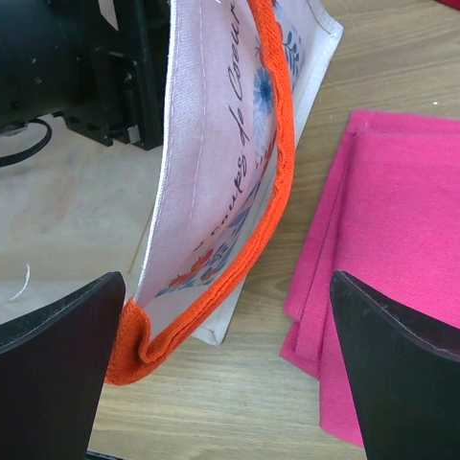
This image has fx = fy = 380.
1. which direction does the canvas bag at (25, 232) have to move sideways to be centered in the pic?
right
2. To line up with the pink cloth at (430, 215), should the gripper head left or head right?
right
